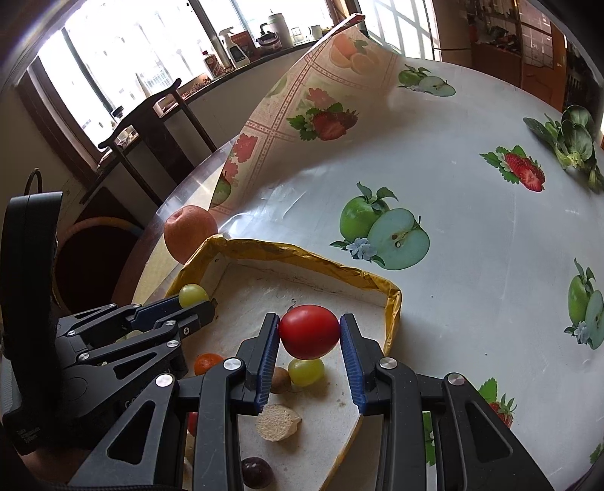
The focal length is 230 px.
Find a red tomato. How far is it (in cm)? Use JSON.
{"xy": [309, 329], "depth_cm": 11.0}
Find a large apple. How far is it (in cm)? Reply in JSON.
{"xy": [361, 212], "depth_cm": 22.2}
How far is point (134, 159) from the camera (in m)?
0.749
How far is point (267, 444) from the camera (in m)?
0.141
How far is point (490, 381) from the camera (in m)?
0.119
